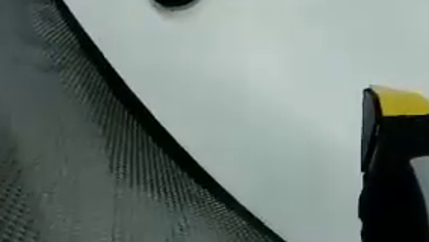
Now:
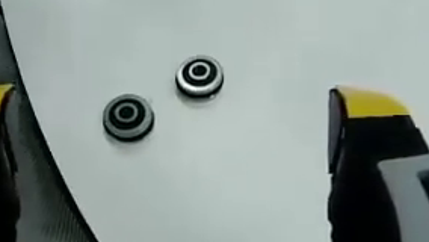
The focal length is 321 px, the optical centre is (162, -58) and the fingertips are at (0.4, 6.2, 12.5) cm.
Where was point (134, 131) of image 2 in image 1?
out of view
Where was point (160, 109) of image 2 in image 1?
out of view
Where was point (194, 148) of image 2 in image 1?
[249, 4]
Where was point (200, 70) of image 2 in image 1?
out of view
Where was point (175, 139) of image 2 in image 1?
out of view
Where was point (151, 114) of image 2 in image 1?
out of view
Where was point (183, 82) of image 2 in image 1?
out of view
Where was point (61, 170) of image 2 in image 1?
[110, 60]
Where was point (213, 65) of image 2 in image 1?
out of view
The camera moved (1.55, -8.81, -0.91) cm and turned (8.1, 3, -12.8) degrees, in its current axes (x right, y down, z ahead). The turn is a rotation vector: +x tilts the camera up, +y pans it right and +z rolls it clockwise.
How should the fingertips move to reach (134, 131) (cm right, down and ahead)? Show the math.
Same point in image 1: out of view, so can't triangulate
Depth by eye: about 22.7 cm
Right of the camera: about -2.3 cm
Down from the camera: about 15.3 cm
From the fingertips = (right, down, depth) - fingertips = (-2.3, 15.3, 22.7) - (0.4, 6.2, 12.5) = (-2.7, 9.1, 10.2) cm
If I closed now, would that point be between the fingertips? no
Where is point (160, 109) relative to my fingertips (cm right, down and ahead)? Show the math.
Same point in image 1: out of view, so can't triangulate
Depth by eye: about 26.0 cm
Right of the camera: about -0.2 cm
Down from the camera: about 15.0 cm
From the fingertips = (right, down, depth) - fingertips = (-0.2, 15.0, 26.0) - (0.4, 6.2, 12.5) = (-0.6, 8.8, 13.5) cm
If I closed now, would that point be between the fingertips? no
